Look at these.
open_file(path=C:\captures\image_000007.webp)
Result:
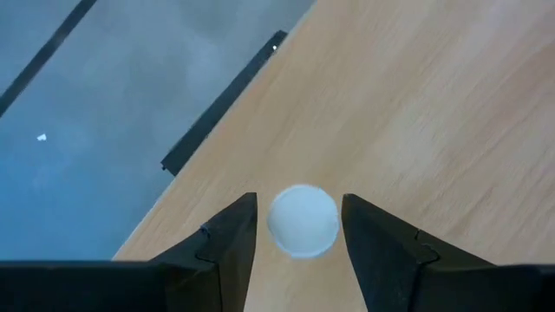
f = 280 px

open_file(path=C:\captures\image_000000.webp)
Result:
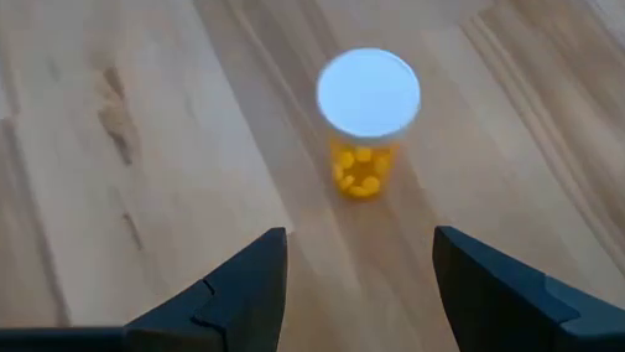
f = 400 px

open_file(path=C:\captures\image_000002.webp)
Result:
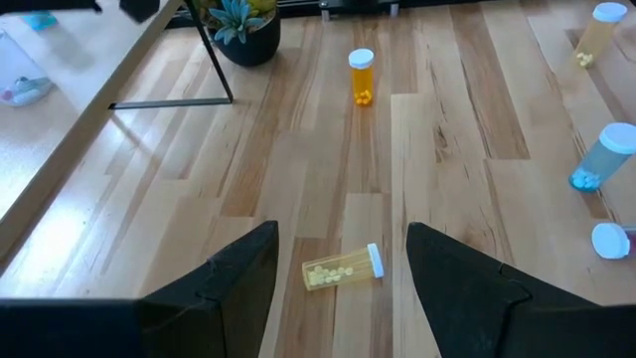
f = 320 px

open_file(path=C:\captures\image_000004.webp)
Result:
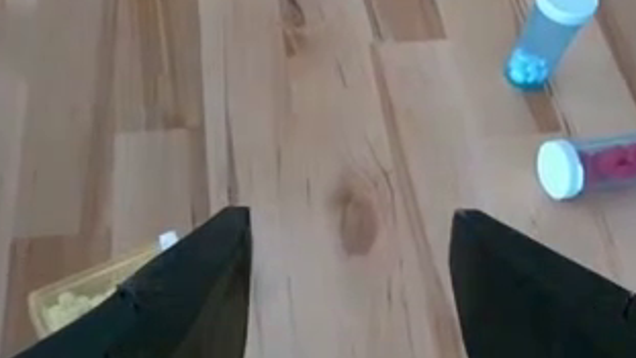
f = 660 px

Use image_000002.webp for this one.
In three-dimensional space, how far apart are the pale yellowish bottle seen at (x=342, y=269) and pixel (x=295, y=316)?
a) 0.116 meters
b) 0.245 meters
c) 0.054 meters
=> c
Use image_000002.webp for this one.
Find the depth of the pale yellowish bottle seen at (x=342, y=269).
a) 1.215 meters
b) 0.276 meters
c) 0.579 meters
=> b
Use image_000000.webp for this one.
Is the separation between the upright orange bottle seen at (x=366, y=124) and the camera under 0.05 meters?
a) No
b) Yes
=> a
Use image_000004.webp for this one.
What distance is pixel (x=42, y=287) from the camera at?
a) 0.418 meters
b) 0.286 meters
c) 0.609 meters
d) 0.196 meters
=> b
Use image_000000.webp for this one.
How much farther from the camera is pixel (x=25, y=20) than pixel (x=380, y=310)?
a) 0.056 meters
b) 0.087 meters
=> a
